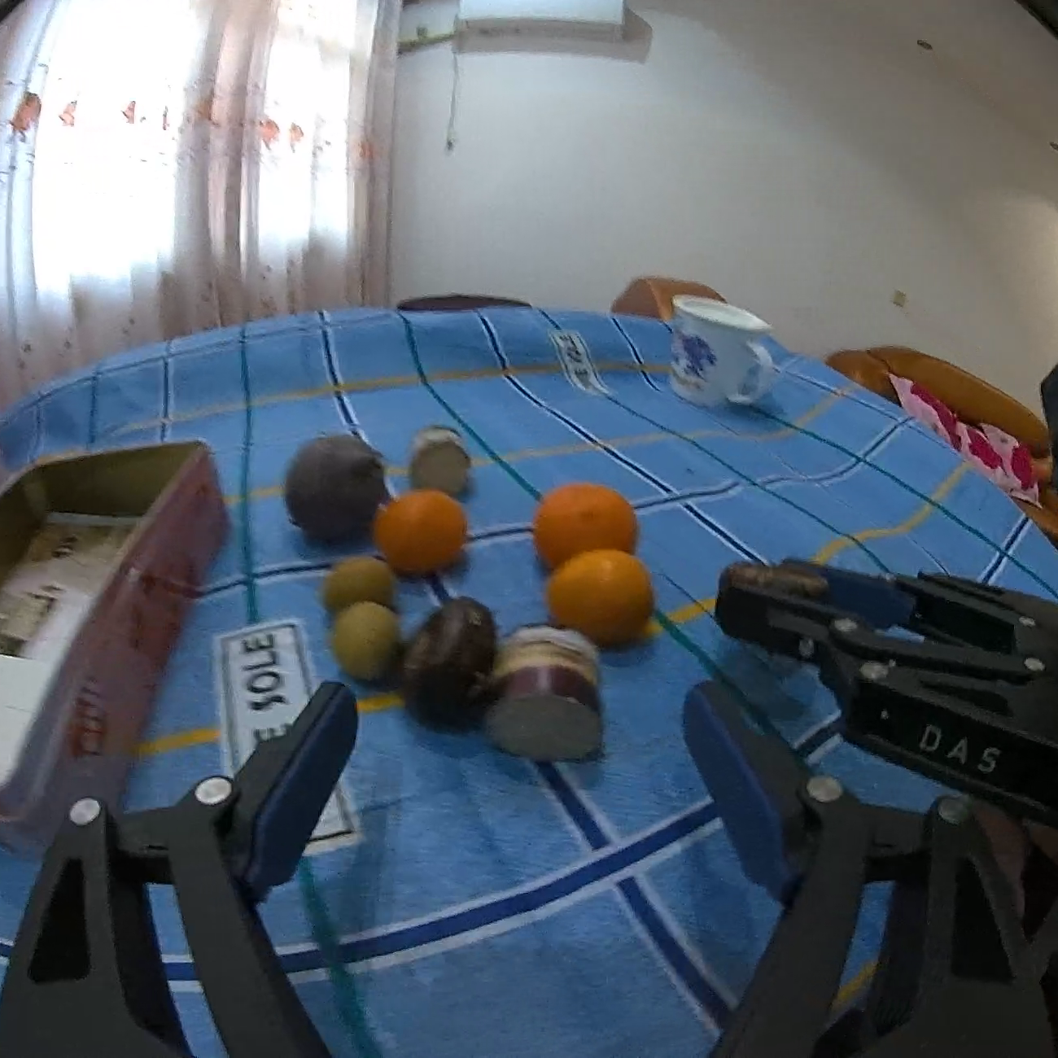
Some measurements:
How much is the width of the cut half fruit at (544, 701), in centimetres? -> Approximately 2.9 centimetres
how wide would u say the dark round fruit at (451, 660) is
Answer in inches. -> Approximately 1.1 inches
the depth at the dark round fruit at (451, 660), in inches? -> Approximately 5.4 inches
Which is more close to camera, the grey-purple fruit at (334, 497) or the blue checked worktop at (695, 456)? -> The grey-purple fruit
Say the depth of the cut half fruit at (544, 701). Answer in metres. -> Approximately 0.128 metres
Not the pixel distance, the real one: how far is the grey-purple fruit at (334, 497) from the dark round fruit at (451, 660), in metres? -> Approximately 0.106 metres
